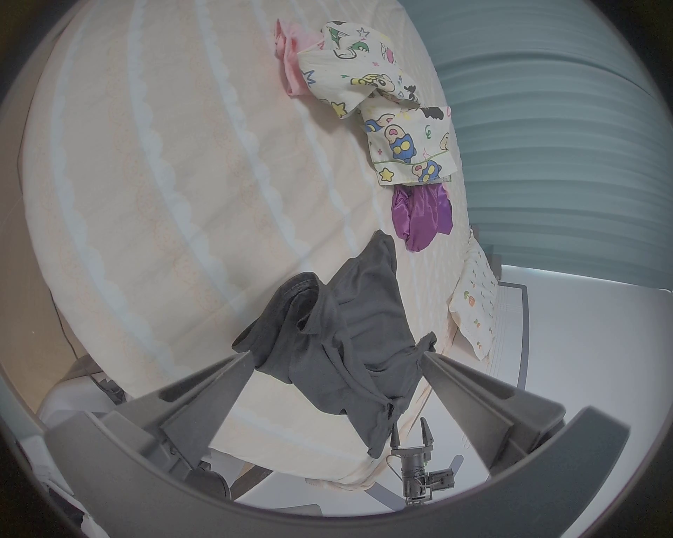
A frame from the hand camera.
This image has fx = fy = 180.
The camera's distance to the spot at (321, 405) is greater than its distance to the spot at (272, 139) by 7.6 centimetres.
distance from the spot at (243, 306) to the spot at (321, 405) is roughly 18.9 centimetres
The spot at (178, 177) appears at a camera distance of 10.1 centimetres.
Subtracting the depth of the spot at (243, 306) from that of the spot at (381, 177) gives 10.5 centimetres.
As for the spot at (380, 376) and the spot at (473, 183), the farther away is the spot at (473, 183).
